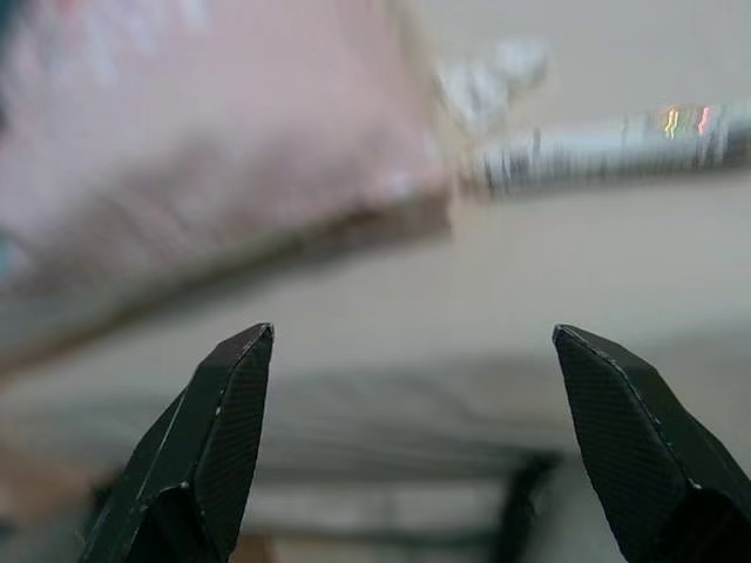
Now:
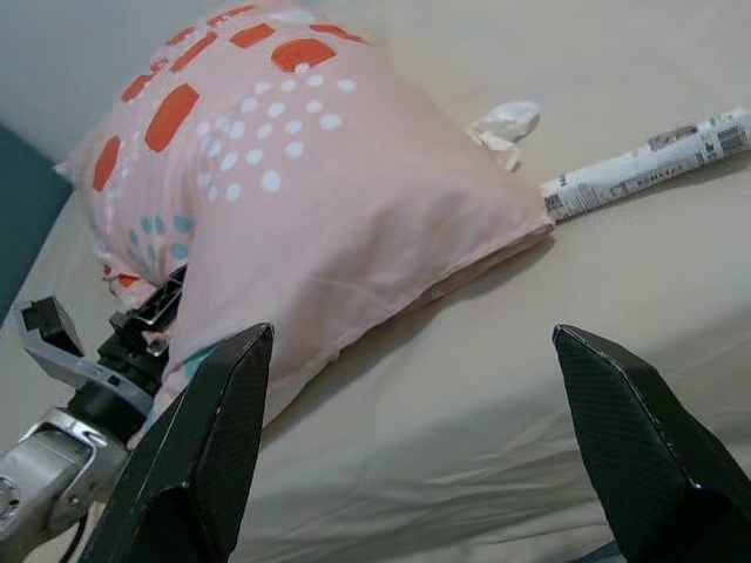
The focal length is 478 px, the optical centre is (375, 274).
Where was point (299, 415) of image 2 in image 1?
[143, 319]
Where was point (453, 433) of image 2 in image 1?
[289, 379]
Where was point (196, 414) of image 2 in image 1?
on the gripper
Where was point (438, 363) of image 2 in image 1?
[299, 297]
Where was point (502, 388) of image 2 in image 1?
[355, 343]
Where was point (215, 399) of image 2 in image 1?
on the gripper
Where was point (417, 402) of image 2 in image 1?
hidden
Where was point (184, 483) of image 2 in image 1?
on the gripper
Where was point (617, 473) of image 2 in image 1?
on the gripper
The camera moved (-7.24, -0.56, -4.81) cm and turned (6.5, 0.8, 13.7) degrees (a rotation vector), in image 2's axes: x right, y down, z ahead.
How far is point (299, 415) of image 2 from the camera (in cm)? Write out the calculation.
Same point in image 1: (143, 319)
Lens distortion: small
With the camera's turn undone = (143, 319) rotated by (-6.5, -0.8, -13.7) degrees = (153, 431)
Disparity in x = 153 − 299 = -146 px
Pixels from centre = 153 − 375 = -222 px
Depth = (focal length × move right − pixels from centre × move ahead) / disparity = (478 × (-7.24) − (-222) × (-4.81)) / (-146) = (-3460.72 − 1067.82) / (-146) = -4528.54 / (-146) = 31.0 cm
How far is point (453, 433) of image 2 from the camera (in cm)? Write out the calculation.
Same point in image 1: (289, 379)
Lens distortion: small
With the camera's turn undone = (289, 379) rotated by (-6.5, -0.8, -13.7) degrees = (314, 456)
Disparity in x = 314 − 453 = -139 px
Pixels from centre = 314 − 375 = -61 px
Depth = (focal length × move right − pixels from centre × move ahead) / disparity = (478 × (-7.24) − (-61) × (-4.81)) / (-139) = (-3460.72 − 293.41) / (-139) = -3754.13 / (-139) = 27.0 cm
